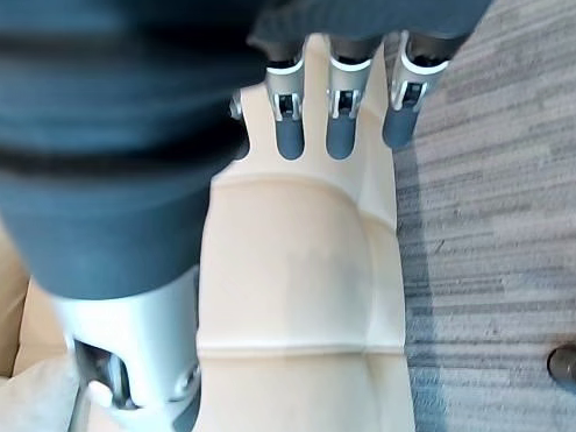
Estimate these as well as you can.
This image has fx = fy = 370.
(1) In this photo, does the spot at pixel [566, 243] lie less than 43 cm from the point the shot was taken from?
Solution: No.
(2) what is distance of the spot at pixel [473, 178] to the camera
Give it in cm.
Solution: 71 cm.
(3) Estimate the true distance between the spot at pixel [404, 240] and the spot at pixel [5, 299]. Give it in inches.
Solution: 29 in.
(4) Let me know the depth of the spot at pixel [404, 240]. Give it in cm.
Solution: 74 cm.
